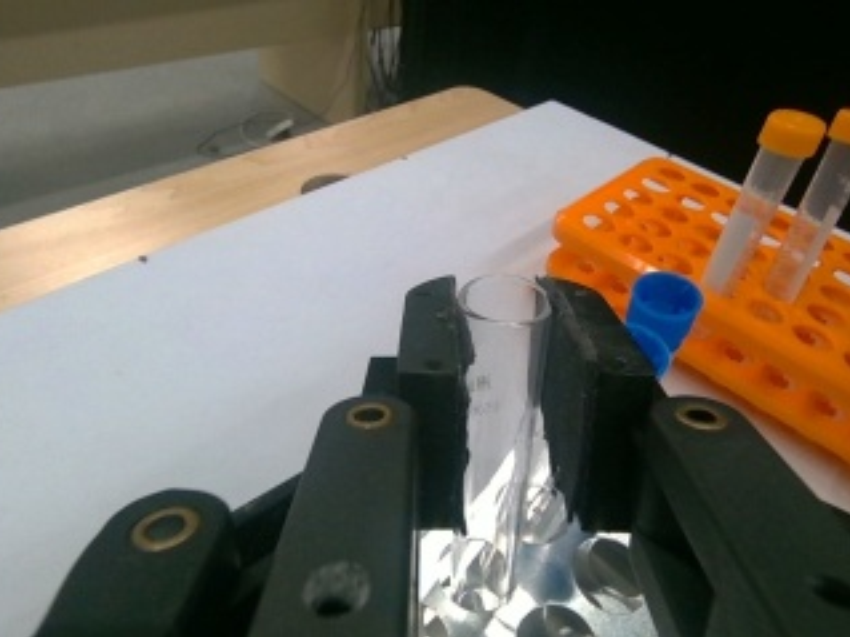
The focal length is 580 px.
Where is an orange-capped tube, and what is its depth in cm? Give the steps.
Position in the image: (790, 137)
Opposite edges: (714, 289), (802, 113)
Size in the image = √((802 − 714)² + (289 − 113)²) = 197 px
Actual size ≈ 8.0 cm
Depth = focal length × actual size ÷ size in the image = 580 × 8.0 ÷ 197 = 23.6 cm
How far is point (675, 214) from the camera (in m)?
0.325
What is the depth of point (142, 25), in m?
1.358
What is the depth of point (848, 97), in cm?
88.3
